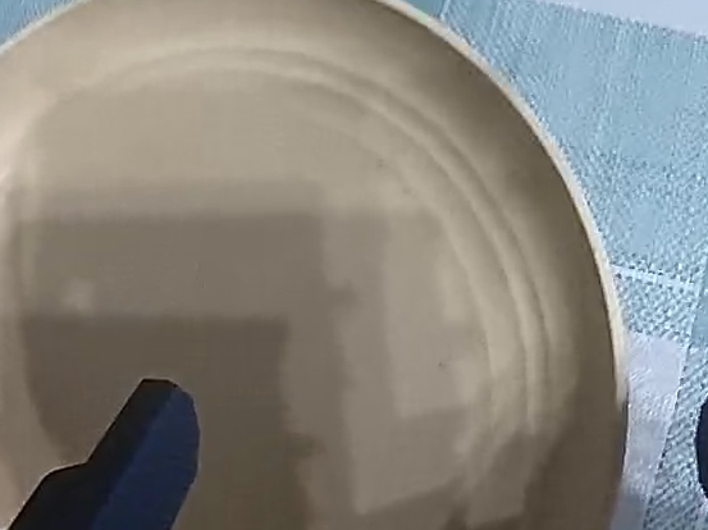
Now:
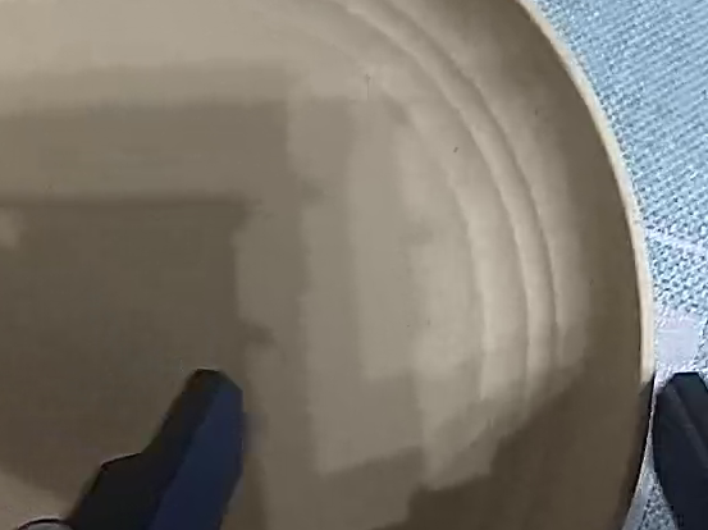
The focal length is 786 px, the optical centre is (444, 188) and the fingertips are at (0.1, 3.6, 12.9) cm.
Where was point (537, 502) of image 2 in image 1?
[538, 523]
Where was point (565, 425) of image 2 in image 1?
[558, 458]
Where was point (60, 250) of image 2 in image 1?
[122, 318]
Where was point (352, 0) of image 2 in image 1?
[356, 90]
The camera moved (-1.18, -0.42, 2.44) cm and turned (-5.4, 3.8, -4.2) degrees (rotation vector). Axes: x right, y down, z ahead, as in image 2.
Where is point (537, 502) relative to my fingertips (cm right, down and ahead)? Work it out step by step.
In image 1: (538, 523)
Lens distortion: large, but it has little effect on this depth
Without the rotation = (538, 523) rotated by (5.4, -3.8, 4.2) degrees = (462, 441)
Parallax in x = 462 - 537 = -75 px
Pixels from centre = 462 - 444 = 18 px
Depth = (focal length × move right - pixels from centre × move ahead) / parallax = (786 × (-1.18) - 18 × 2.44) / (-75) = (-927.48 - 43.92) / (-75) = -971.4 / (-75) = 13.0 cm
Right of the camera ≈ 1.6 cm
Down from the camera ≈ 5.5 cm
From the fingertips = (right, down, depth) - fingertips = (1.6, 5.5, 13.0) - (0.1, 3.6, 12.9) = (1.5, 1.9, 0.1) cm
Between the fingers? maybe
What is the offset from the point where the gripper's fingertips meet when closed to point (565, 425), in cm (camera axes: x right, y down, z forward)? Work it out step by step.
In image 1: (558, 458)
Lens distortion: large, but it has little effect on this depth
Without the rotation = (558, 458) rotated by (5.4, -3.8, 4.2) degrees = (486, 382)
Parallax in x = 486 - 565 = -79 px
Pixels from centre = 486 - 444 = 42 px
Depth = (focal length × move right - pixels from centre × move ahead) / parallax = (786 × (-1.18) - 42 × 2.44) / (-79) = (-927.48 - 102.48) / (-79) = -1029.96 / (-79) = 13.0 cm
Right of the camera ≈ 2.1 cm
Down from the camera ≈ 4.1 cm
From the fingertips = (right, down, depth) - fingertips = (2.1, 4.1, 13.0) - (0.1, 3.6, 12.9) = (2.0, 0.5, 0.1) cm
Between the fingers? yes
